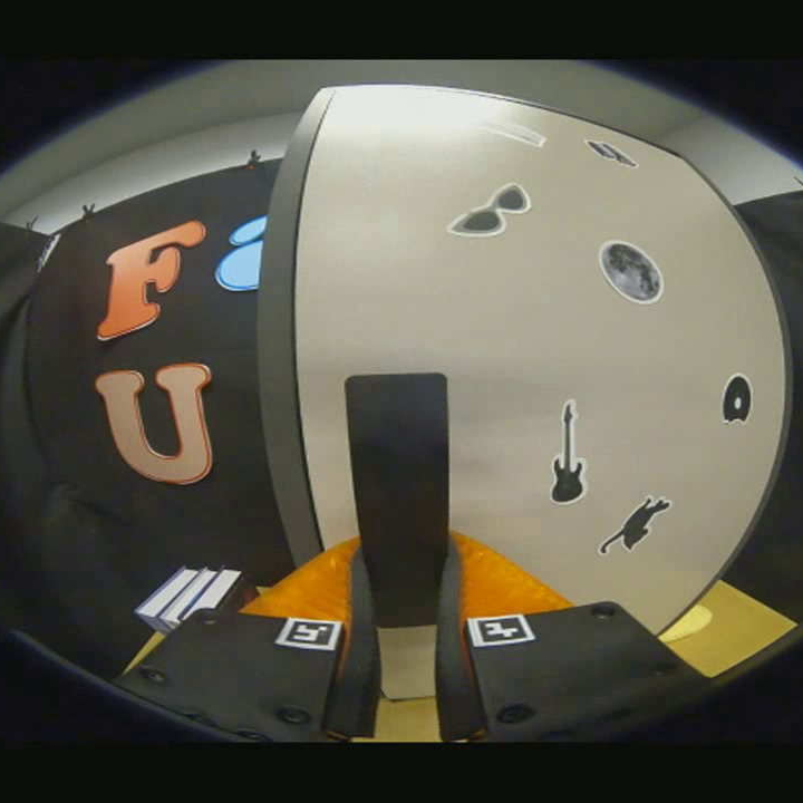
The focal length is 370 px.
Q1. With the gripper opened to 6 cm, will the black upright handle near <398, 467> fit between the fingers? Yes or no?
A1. Yes.

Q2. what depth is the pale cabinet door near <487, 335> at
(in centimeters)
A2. Roughly 15.1 cm.

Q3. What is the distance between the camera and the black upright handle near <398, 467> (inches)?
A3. Roughly 4.4 in.

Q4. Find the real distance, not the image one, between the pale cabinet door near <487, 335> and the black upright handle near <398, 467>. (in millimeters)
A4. Roughly 80 mm.

